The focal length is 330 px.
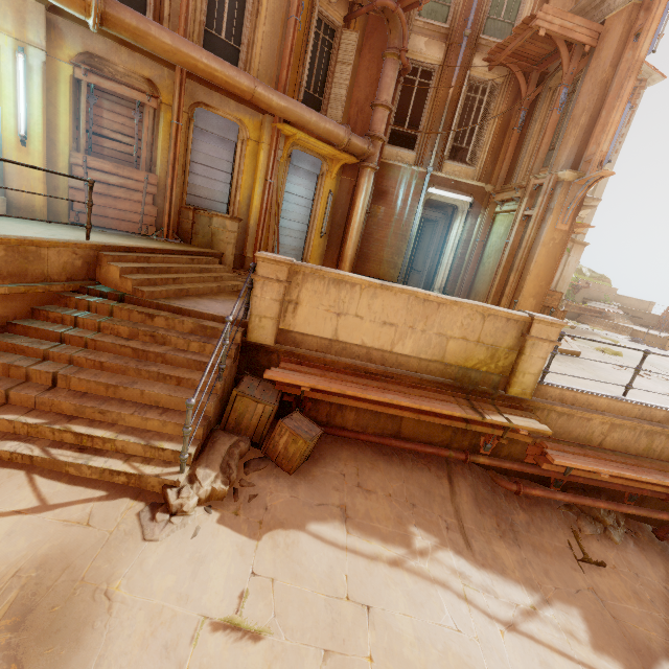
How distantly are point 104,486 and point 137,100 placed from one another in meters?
8.40

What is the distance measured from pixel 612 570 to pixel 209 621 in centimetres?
658

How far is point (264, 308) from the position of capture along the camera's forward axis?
561 cm

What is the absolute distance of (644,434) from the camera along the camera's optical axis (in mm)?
6316

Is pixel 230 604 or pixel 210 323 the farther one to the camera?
pixel 210 323

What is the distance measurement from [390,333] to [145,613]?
463 cm

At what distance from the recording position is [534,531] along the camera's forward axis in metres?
5.84

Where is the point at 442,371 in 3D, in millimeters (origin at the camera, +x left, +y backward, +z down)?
(-1953, -6039, 670)

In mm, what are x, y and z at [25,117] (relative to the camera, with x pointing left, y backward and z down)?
(5934, -6426, -4167)

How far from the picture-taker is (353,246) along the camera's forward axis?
1184 cm

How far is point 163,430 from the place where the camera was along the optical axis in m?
4.39

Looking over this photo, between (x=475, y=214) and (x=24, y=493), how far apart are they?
1354 cm

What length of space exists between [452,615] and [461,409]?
2.70 metres

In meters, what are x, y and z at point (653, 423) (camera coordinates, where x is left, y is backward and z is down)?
(-6.00, -6.29, 1.68)

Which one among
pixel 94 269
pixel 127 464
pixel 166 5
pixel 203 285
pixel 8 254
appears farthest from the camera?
pixel 166 5

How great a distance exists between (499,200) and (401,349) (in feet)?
27.9

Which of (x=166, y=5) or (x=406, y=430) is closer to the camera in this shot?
(x=406, y=430)

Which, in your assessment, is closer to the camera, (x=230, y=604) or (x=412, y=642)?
(x=230, y=604)

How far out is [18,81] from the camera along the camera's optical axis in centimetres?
621

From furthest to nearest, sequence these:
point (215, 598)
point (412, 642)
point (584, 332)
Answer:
point (584, 332)
point (412, 642)
point (215, 598)

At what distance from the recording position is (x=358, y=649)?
10.8ft

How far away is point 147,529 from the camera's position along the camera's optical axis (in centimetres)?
352

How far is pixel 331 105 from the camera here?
10922 millimetres
